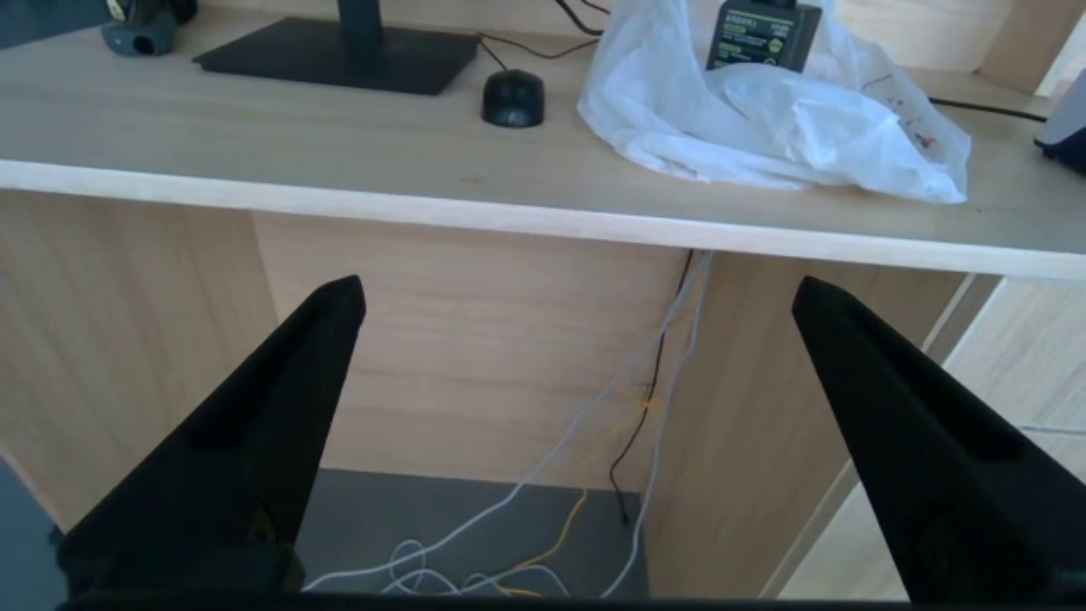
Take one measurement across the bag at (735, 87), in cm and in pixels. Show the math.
Actual span: about 26.3 cm
Opposite edges: (588, 74), (931, 106)
Apparent span = sqrt((931 - 588)^2 + (106 - 74)^2) = 344 px
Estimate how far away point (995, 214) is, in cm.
36.8
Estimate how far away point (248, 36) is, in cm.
55.1
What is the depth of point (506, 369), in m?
1.015
